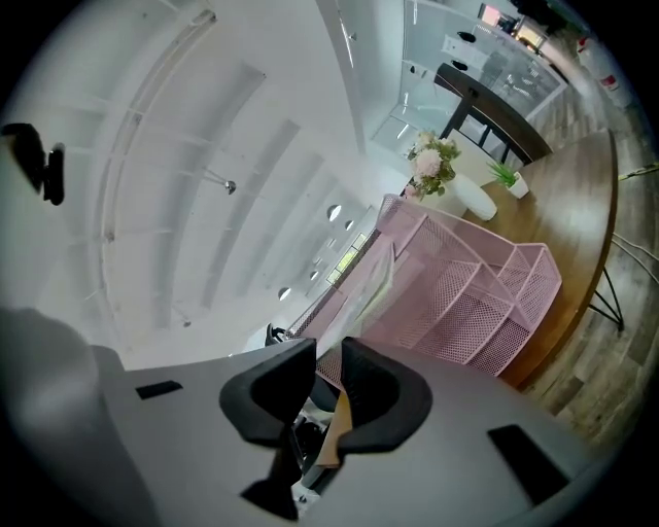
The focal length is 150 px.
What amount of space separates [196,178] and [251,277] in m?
3.63

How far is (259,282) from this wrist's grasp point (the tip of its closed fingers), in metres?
5.83

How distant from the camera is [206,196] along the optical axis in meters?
2.20

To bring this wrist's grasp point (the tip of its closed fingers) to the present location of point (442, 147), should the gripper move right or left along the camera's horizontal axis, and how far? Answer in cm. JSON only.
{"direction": "right", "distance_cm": 32.4}

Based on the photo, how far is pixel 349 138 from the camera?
87.08 inches

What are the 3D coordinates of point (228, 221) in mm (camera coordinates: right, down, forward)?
(-2149, -840, 2981)

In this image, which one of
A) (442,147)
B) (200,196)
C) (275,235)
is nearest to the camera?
(442,147)

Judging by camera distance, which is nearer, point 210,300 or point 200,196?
point 200,196

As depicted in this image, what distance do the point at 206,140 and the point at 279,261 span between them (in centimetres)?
434.1

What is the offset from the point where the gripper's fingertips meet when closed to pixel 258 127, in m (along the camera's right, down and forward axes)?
(-1.191, -2.392, 1.984)

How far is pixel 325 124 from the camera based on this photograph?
2116mm

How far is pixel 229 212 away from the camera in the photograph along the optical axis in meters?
2.86

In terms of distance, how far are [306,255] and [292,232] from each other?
1.59 meters

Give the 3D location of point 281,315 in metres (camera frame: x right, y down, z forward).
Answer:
(-2.164, 2.592, 6.951)

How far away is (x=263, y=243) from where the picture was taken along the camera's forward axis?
438.5 centimetres

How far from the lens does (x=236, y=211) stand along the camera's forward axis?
2999mm

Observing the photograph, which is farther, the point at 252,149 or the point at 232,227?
the point at 232,227

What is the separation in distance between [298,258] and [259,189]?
11.090 feet

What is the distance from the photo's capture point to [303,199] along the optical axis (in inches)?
175.73

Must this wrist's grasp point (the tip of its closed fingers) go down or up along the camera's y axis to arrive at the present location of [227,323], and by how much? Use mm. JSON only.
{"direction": "down", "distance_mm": 2241}

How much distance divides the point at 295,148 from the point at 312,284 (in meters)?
6.00

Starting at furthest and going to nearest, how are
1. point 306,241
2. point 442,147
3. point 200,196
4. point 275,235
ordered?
1. point 306,241
2. point 275,235
3. point 200,196
4. point 442,147

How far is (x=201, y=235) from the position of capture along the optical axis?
2583 mm

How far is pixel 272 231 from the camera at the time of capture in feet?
14.34

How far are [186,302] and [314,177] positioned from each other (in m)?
4.87

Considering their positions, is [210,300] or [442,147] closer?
[442,147]

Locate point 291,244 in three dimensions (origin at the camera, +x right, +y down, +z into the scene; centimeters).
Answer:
(-126.5, -57.6, 542.4)
